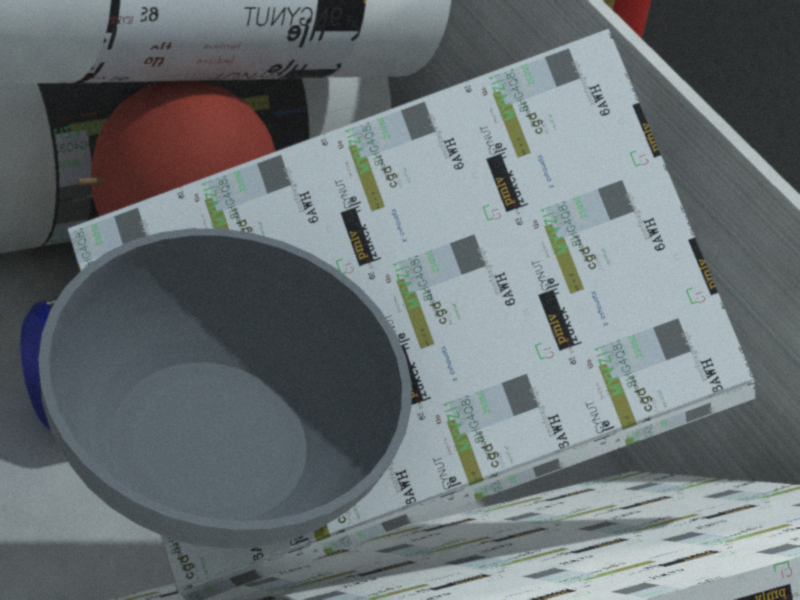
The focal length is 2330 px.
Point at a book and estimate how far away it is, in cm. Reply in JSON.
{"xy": [484, 284], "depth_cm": 75.0}
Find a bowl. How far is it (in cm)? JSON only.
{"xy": [223, 386], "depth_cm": 74.3}
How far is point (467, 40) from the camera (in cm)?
98.8
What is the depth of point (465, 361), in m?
0.742
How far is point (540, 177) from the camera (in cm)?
75.9
